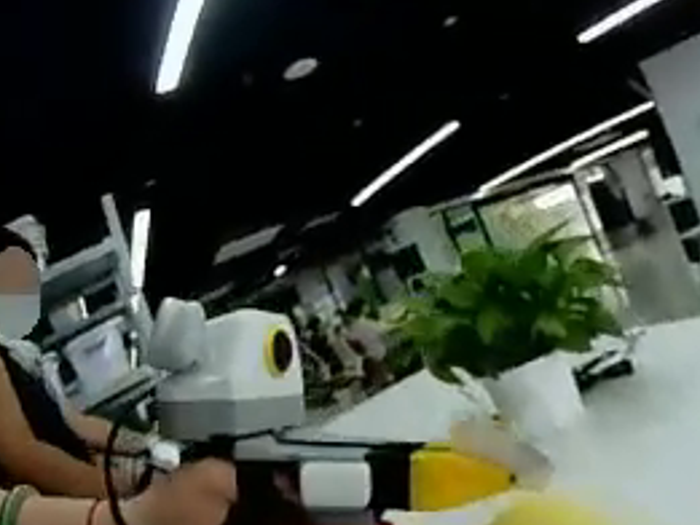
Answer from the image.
[request] Estimate how far from the lens the point at <602, 17> is. Measure in m. Digits only.
[reply] 3.95
[request] Which one's further back, the point at <245, 443> or the point at <384, 188>?
[reply] point at <384, 188>
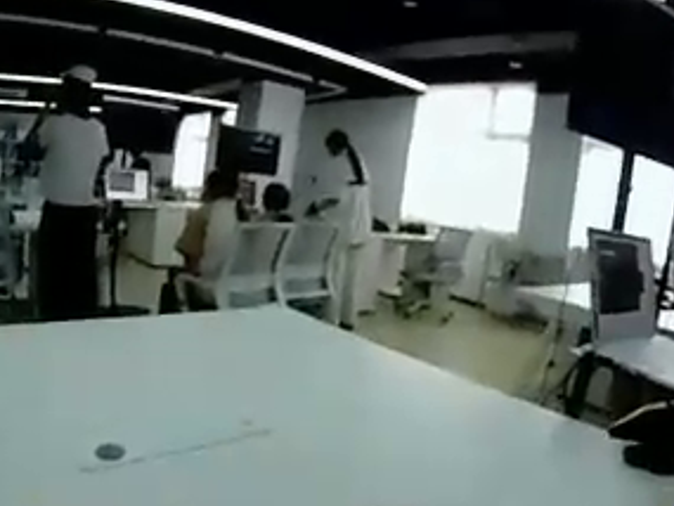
[request] Estimate how far from the lens the point at <178, 3> is. Measure in m. Digits only.
[reply] 3.84
[request] Which one's further back, the point at <29, 98> or the point at <232, 313>?
[reply] point at <29, 98>
